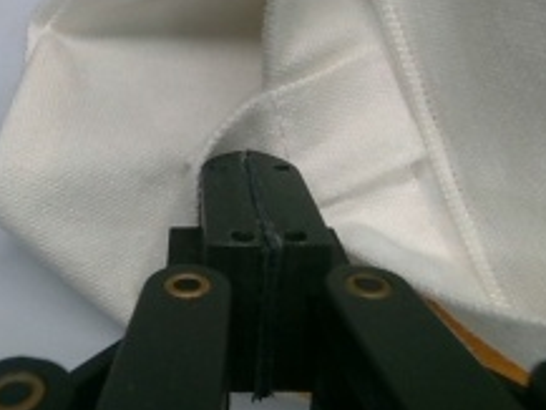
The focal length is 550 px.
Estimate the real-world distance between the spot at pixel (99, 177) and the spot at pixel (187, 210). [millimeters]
18 millimeters.
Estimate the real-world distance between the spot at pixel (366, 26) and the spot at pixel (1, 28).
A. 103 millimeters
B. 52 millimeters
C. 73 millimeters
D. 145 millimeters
A. 103 millimeters
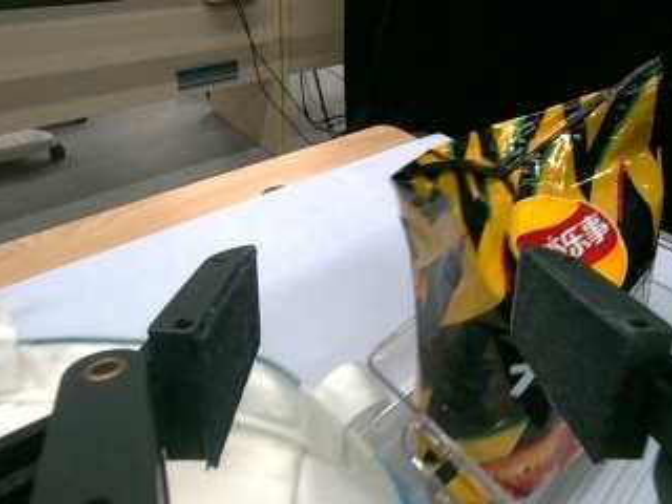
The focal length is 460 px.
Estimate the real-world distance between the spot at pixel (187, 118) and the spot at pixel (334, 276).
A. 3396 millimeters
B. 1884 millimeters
B. 1884 millimeters
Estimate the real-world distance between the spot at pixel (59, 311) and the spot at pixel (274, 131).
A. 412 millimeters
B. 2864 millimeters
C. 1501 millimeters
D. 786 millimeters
C. 1501 millimeters
